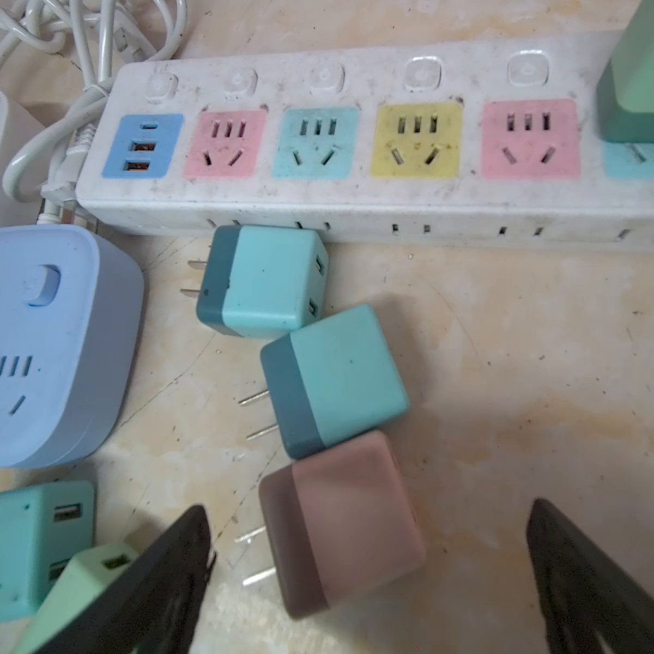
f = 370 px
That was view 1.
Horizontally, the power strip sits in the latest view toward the right.
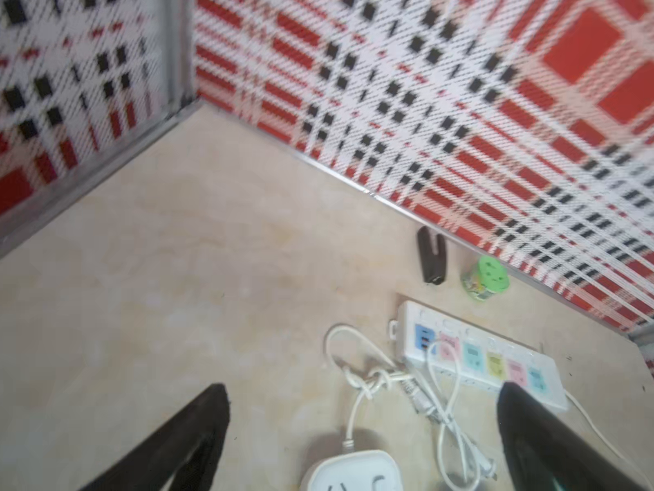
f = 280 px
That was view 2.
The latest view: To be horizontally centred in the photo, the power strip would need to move left.
